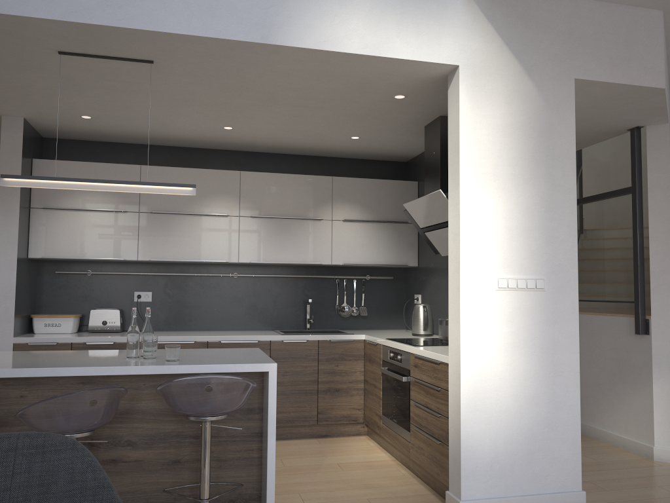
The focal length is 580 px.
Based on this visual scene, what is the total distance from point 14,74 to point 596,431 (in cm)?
505

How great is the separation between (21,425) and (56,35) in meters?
1.95

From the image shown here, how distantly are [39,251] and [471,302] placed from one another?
3.41 m

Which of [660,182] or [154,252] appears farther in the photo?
[154,252]

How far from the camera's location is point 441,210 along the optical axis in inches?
163

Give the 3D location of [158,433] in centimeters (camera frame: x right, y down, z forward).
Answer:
(-90, 93, 297)

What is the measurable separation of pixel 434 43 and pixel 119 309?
334 centimetres

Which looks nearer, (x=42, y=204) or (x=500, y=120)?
(x=500, y=120)

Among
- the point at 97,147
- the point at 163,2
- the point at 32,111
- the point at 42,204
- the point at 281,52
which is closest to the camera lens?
the point at 163,2

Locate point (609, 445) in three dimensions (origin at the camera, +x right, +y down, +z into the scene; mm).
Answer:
(2215, 1560, 4683)

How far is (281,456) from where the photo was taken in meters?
4.27

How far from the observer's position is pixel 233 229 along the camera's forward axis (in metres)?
4.99

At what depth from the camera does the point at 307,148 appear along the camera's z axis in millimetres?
5248

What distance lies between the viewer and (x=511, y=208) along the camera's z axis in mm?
3311

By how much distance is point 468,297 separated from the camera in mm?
3213

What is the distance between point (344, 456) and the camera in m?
4.29

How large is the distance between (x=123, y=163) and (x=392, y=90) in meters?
2.65

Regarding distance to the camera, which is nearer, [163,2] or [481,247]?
[163,2]

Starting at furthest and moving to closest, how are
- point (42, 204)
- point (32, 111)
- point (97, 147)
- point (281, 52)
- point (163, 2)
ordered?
1. point (97, 147)
2. point (42, 204)
3. point (32, 111)
4. point (281, 52)
5. point (163, 2)

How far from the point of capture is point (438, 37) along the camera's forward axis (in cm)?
327

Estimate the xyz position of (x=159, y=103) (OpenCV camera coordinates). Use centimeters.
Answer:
(-122, -102, 403)

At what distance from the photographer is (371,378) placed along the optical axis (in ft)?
15.4

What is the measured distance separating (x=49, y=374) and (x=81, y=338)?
181 cm
